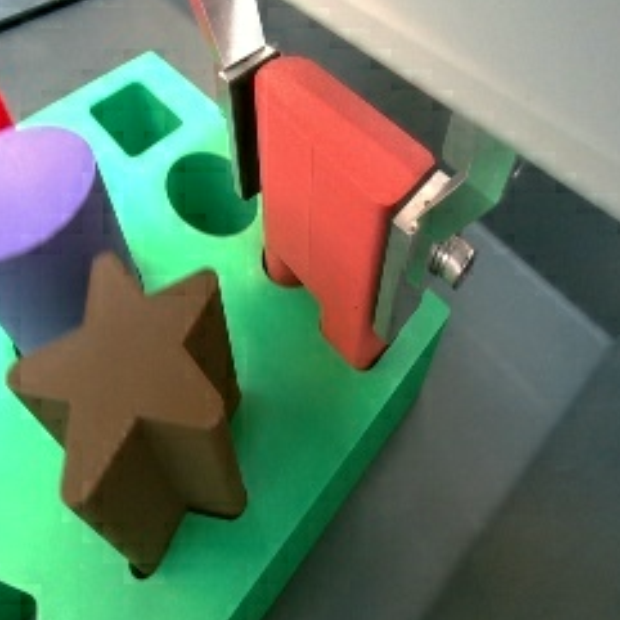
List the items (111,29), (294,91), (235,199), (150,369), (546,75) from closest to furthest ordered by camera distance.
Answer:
(546,75), (150,369), (294,91), (235,199), (111,29)

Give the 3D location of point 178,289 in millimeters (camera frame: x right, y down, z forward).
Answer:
(-34, -4, 104)

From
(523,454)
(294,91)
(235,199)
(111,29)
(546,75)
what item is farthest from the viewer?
(111,29)

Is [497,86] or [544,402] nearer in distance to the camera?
[497,86]

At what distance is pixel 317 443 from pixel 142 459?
2.41 inches

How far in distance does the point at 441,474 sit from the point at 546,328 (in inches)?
3.73

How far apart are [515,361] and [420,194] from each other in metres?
0.141

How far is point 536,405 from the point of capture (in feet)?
0.663

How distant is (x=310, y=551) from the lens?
0.167 m

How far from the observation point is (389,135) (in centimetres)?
11.6

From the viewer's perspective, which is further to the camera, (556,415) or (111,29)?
(111,29)

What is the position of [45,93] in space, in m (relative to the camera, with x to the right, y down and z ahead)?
(-0.219, -0.134, 0.325)

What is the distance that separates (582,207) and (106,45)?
1.276 feet

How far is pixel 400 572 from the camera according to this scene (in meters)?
0.165

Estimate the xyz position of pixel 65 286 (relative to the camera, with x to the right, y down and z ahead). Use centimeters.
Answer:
(-7.4, -0.5, 11.8)

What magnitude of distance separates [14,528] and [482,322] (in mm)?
218

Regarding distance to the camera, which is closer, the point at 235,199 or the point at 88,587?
the point at 88,587

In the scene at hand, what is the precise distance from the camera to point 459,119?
0.095 metres

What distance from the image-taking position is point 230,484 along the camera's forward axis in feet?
0.344

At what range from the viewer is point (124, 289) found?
104 millimetres

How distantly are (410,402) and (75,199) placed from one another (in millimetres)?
151

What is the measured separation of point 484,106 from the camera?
7.2 centimetres

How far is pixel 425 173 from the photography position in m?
0.109
